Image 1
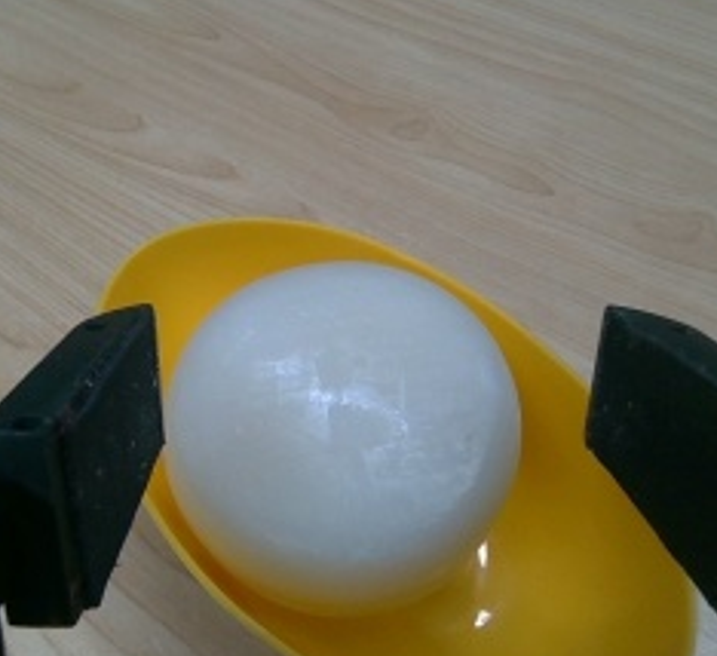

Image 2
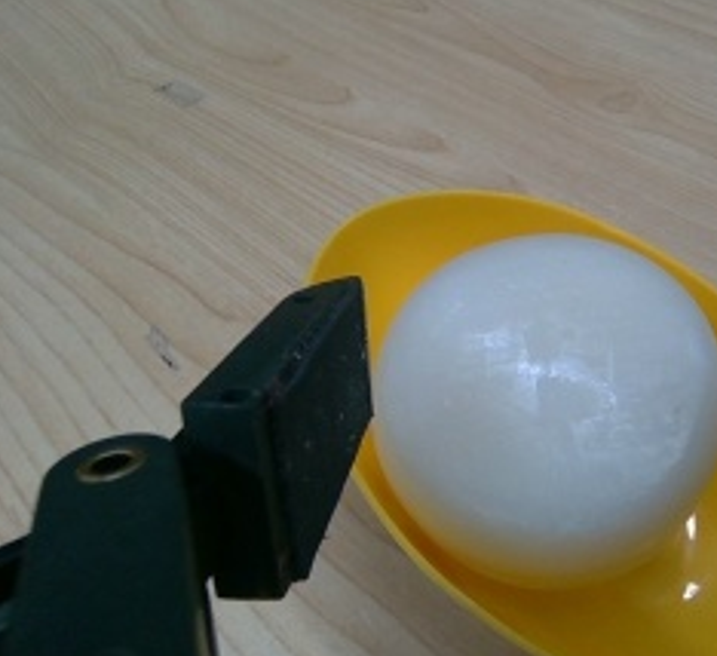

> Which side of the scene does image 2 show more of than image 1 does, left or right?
left
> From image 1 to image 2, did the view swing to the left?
yes
